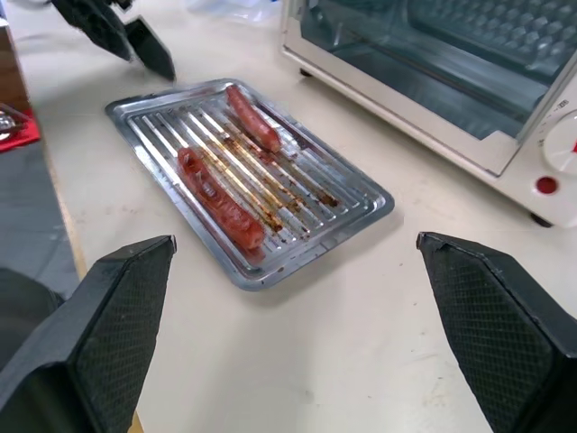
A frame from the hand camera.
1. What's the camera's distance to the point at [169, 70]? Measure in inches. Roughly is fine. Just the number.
15
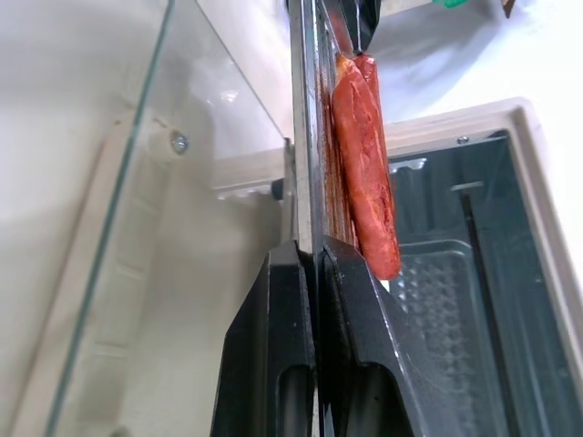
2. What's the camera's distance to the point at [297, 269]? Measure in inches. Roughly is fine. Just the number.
3
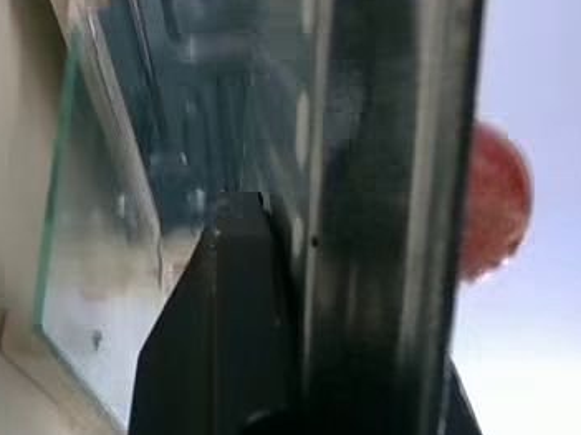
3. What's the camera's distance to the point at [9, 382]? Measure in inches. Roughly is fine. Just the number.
9
